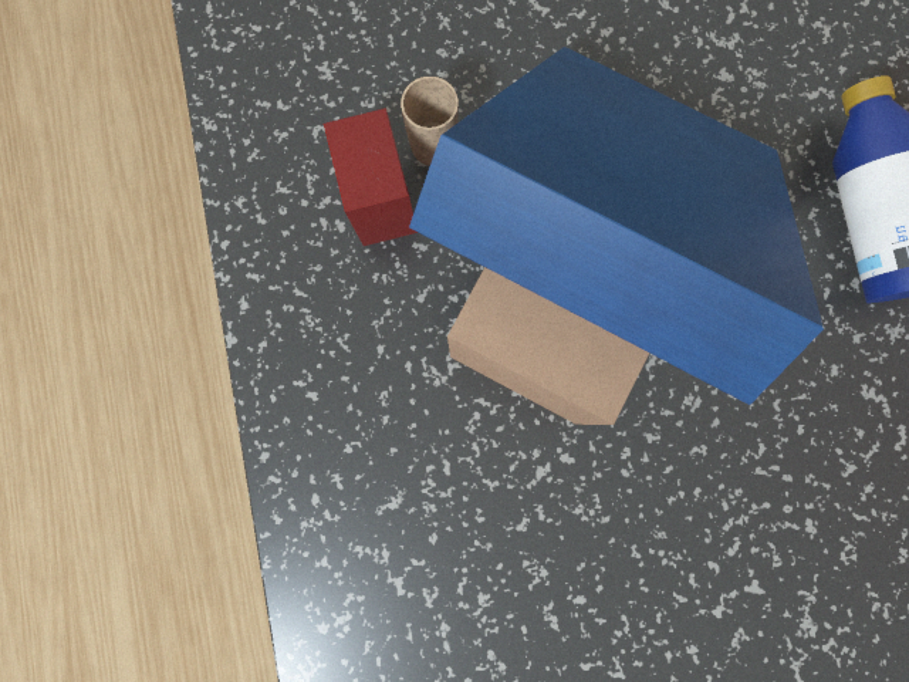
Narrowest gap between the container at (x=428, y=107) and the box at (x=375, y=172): 10 mm
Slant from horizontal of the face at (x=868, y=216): 71°
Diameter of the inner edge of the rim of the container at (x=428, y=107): 35 mm
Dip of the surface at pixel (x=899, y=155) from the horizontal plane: 21°
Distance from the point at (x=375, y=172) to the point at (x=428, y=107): 92 mm
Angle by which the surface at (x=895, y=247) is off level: 49°
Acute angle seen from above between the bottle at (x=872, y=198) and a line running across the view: 82°
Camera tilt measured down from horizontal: 82°
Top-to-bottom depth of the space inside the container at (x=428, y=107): 58 mm
